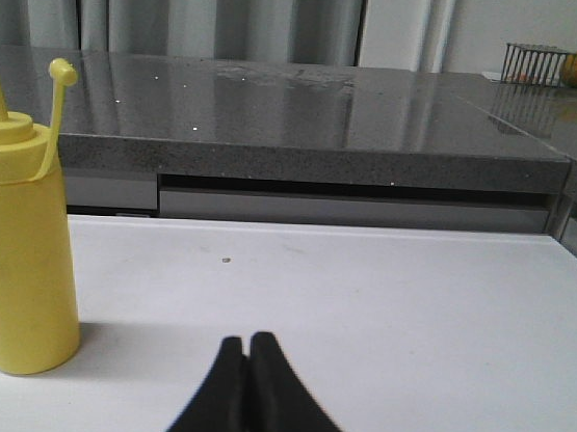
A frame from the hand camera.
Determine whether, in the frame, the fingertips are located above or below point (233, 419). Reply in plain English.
The fingertips appear above point (233, 419) in the frame.
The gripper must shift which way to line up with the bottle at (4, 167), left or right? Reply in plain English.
Left, I think.
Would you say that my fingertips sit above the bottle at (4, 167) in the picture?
No.
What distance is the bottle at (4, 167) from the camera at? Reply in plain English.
Depth: 11.6 inches.
